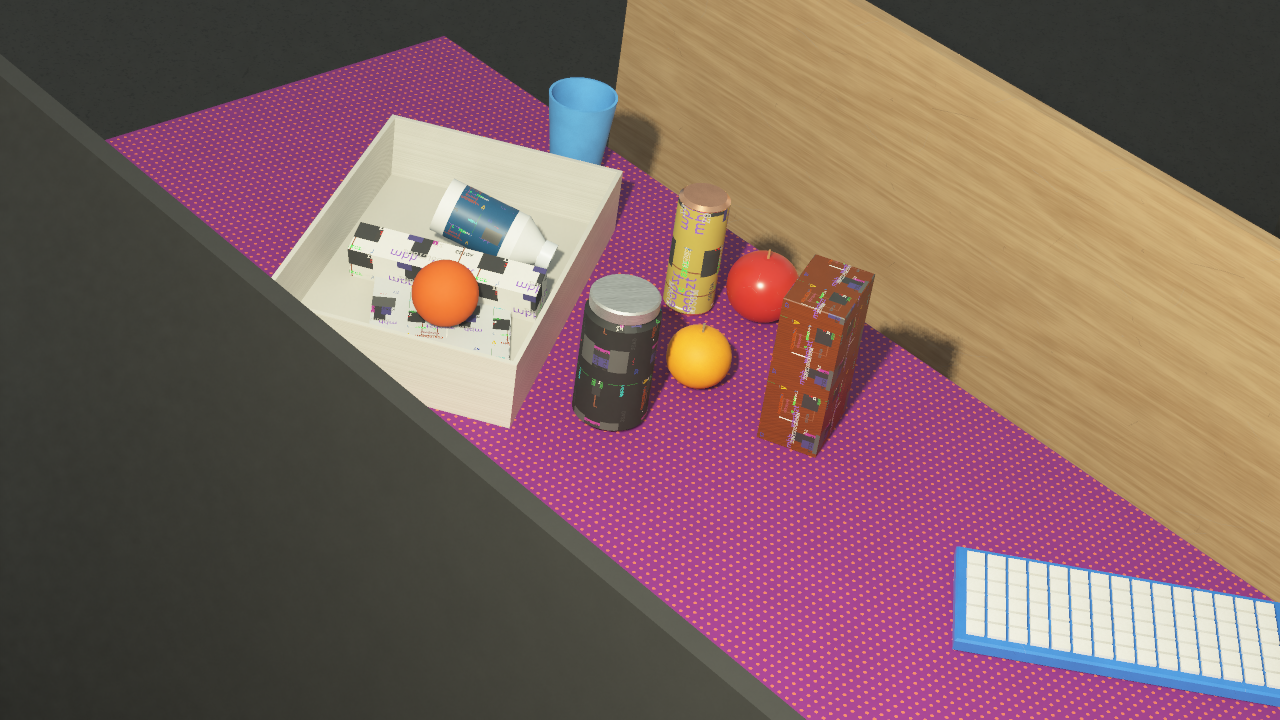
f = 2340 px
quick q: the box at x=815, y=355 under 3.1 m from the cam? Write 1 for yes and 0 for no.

1

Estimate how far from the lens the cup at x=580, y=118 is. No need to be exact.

2.5 m

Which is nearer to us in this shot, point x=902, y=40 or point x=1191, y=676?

point x=1191, y=676

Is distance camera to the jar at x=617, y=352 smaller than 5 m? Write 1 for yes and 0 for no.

1

